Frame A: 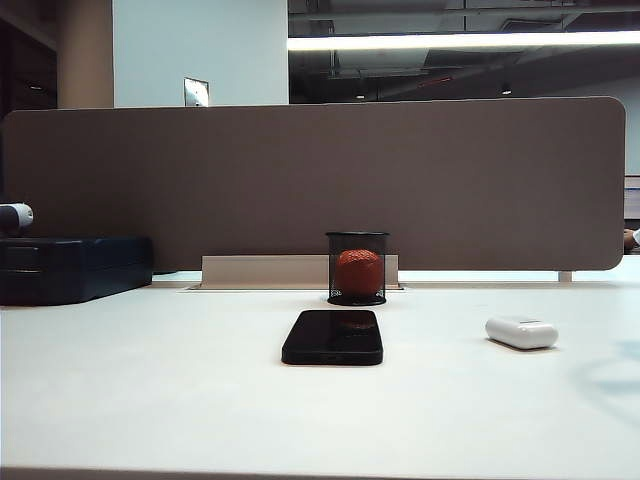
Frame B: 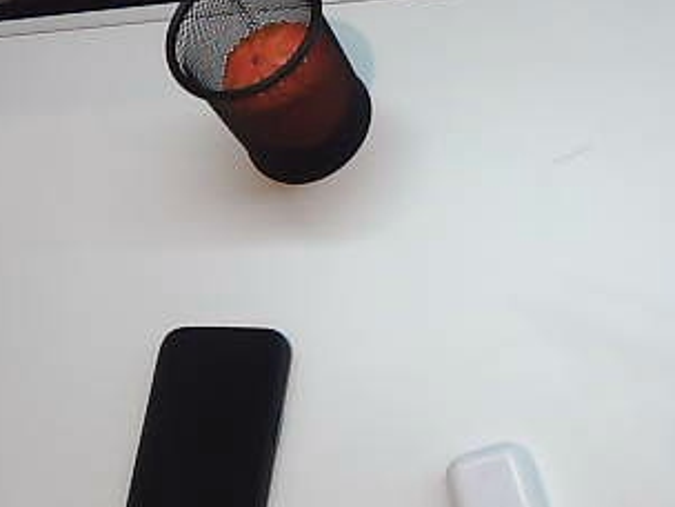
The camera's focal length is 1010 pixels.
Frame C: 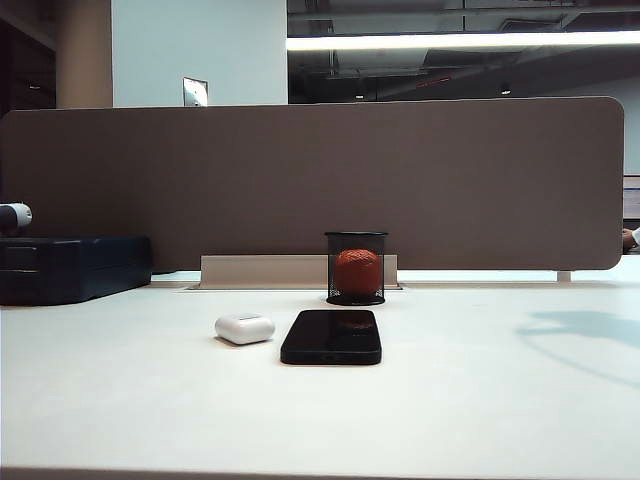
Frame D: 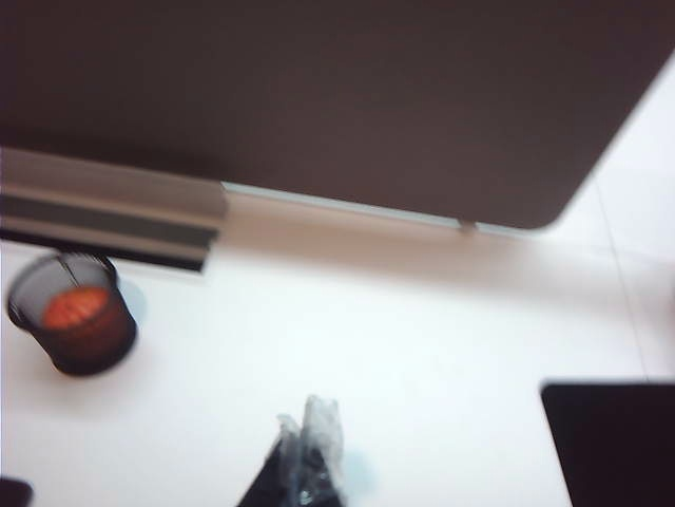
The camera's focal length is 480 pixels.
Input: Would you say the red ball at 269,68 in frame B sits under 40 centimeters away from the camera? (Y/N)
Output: N.
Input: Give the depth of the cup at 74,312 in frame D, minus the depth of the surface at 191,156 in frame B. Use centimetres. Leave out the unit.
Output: -21.9
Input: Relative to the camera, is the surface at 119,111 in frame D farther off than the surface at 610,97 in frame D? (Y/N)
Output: Y.
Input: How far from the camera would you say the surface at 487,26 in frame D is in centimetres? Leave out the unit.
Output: 41.2
